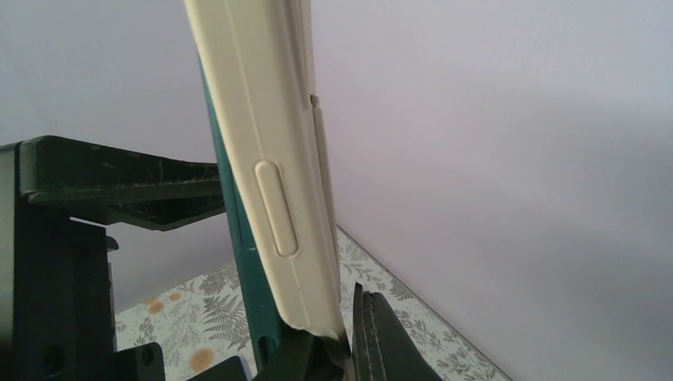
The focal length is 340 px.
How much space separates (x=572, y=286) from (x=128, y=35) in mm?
716

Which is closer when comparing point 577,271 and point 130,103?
point 577,271

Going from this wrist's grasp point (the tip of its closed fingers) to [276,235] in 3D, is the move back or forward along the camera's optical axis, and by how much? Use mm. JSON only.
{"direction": "back", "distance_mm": 39}

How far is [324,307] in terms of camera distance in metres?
0.06

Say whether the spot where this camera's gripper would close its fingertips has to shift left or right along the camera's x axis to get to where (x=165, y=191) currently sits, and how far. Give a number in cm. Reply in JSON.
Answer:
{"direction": "left", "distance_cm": 5.9}

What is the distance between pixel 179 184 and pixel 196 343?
599mm

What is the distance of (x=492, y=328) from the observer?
50.6cm

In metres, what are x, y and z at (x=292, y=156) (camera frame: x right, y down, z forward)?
(-0.007, -0.005, 0.051)

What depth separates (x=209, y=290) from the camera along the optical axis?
0.71 metres

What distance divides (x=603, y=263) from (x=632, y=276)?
0.91 inches

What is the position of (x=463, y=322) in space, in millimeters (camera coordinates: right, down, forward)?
(208, 214, 562)

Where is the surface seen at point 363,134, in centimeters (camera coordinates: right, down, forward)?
(4.5, -10.6, 61.3)

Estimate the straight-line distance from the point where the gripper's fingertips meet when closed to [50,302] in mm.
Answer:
88

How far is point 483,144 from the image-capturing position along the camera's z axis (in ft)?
1.31

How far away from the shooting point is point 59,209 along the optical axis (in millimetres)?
108

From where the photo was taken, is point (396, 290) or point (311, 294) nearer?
point (311, 294)

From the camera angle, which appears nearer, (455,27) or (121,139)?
(455,27)

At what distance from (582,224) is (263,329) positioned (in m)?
0.37

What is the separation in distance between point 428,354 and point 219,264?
52.0 centimetres

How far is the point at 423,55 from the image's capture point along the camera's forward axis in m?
0.43

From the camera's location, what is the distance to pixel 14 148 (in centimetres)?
10.0

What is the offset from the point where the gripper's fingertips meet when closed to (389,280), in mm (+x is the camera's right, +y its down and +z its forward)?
(101, 141, 592)

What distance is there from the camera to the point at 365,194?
2.252 feet

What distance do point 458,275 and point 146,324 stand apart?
0.58 metres

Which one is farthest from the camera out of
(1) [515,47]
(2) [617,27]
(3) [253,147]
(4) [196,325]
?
(4) [196,325]

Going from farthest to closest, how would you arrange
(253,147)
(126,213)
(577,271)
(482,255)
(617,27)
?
(482,255) > (577,271) > (617,27) > (126,213) > (253,147)

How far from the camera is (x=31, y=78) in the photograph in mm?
507
